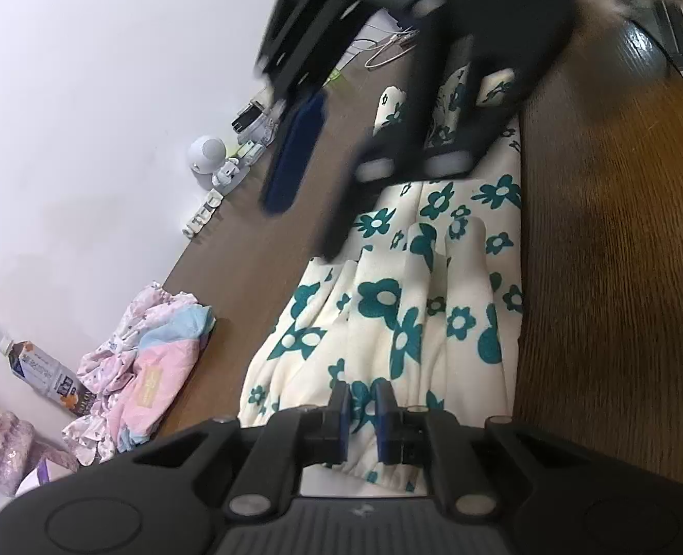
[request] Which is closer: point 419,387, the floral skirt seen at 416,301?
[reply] point 419,387
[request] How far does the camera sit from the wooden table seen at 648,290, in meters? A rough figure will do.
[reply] 0.13 m
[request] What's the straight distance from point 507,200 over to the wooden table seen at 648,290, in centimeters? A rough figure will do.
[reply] 10 cm
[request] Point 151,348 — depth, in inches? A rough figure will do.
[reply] 14 in
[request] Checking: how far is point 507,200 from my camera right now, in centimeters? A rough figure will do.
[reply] 20 cm
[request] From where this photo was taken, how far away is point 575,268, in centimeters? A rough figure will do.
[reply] 16 cm
